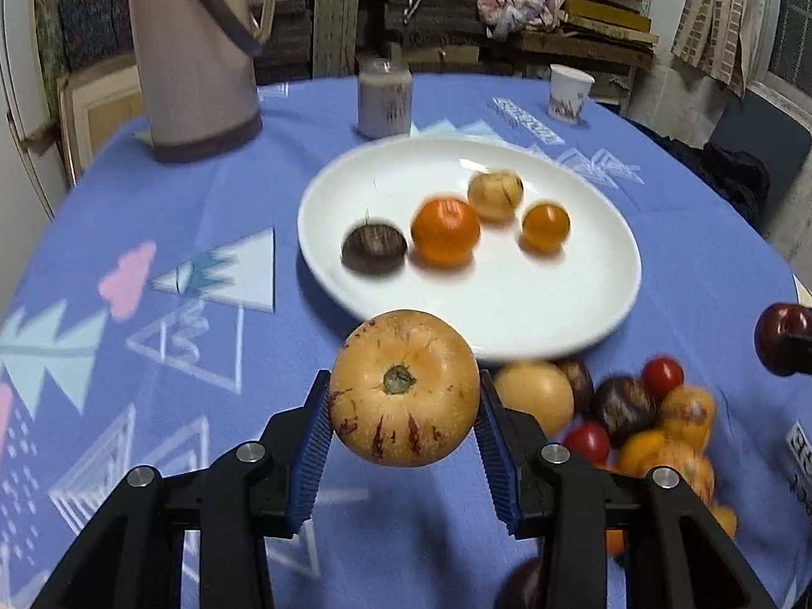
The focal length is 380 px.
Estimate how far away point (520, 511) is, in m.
0.06
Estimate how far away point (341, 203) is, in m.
0.30
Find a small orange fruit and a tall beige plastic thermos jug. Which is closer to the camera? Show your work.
Small orange fruit: pixel (446, 229), depth ≈ 24.4 cm
Tall beige plastic thermos jug: pixel (197, 38), depth ≈ 30.6 cm
Compare the depths: 24.4 < 30.6
Answer: small orange fruit
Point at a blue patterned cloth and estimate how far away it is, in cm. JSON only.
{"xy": [170, 316], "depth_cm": 23.1}
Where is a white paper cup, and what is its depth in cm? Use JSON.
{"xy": [570, 86], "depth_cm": 49.1}
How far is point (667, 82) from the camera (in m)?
1.28
